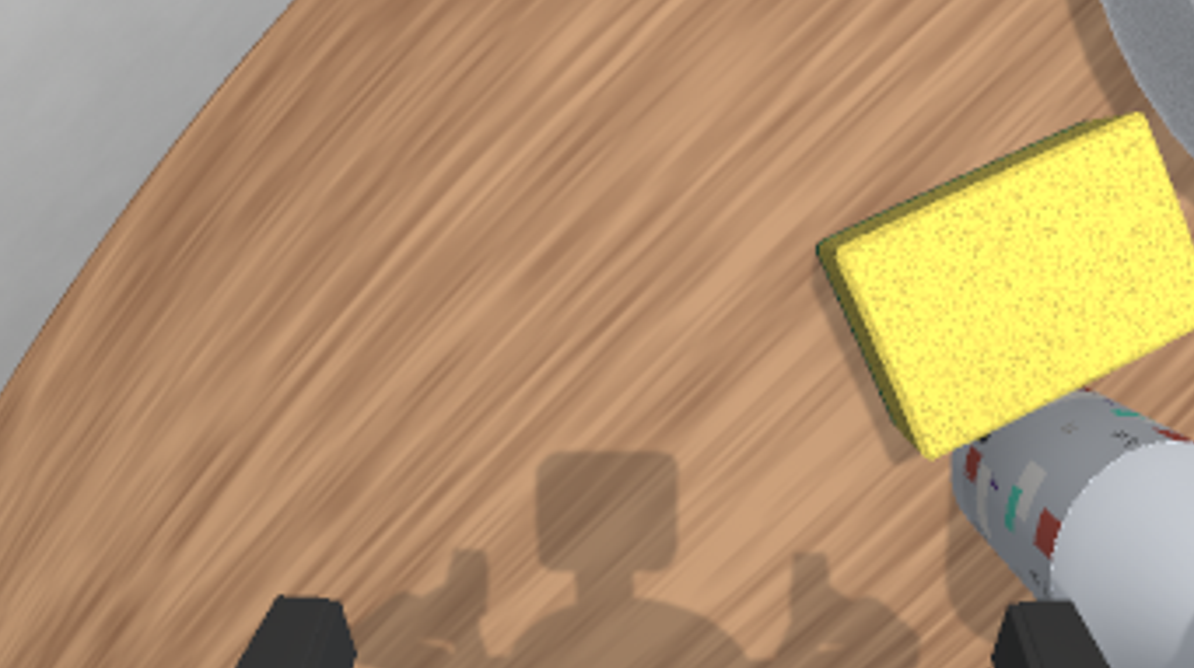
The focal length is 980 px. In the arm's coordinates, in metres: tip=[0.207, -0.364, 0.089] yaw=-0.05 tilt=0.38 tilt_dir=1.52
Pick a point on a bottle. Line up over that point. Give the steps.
Bottle: at (1160, 557)
Going straight down, the gripper lands at: (674, 381)
Gap right in the picture ≈ 0.097 m
Gap up in the picture ≈ -0.012 m
Picture right, in the arm's axes = (cos(yaw), sin(yaw)) = (cos(-0.05), sin(-0.05)) = (0.999, -0.050)
Picture up, in the arm's axes = (-sin(yaw), cos(yaw)) = (0.050, 0.999)
Move = gap right * picture right + gap up * picture up = 0.097 * (0.999, -0.050) + (-0.012) * (0.050, 0.999) = (0.096, -0.017) m
New position = tip + move = (0.207, -0.364) + (0.096, -0.017) = (0.303, -0.381) m
Distance to move = sqrt(0.096^2 + (-0.017)^2) = 0.097 m
Lined up before moving (within 0.02 m)? 0.097 >= 0.02, so no
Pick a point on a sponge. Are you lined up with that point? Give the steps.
Sponge: at (1020, 281)
Going straight down, the gripper lands at: (674, 381)
Gap right in the picture ≈ 0.090 m
Gap up in the picture ≈ 0.036 m
Picture right, in the arm's axes = (cos(yaw), sin(yaw)) = (cos(-0.05), sin(-0.05)) = (0.999, -0.050)
Picture up, in the arm's axes = (-sin(yaw), cos(yaw)) = (0.050, 0.999)
Move = gap right * picture right + gap up * picture up = 0.090 * (0.999, -0.050) + 0.036 * (0.050, 0.999) = (0.092, 0.031) m
New position = tip + move = (0.207, -0.364) + (0.092, 0.031) = (0.299, -0.333) m
Distance to move = sqrt(0.092^2 + 0.031^2) = 0.097 m
Lined up (within 0.02 m)? 0.097 >= 0.02, so no
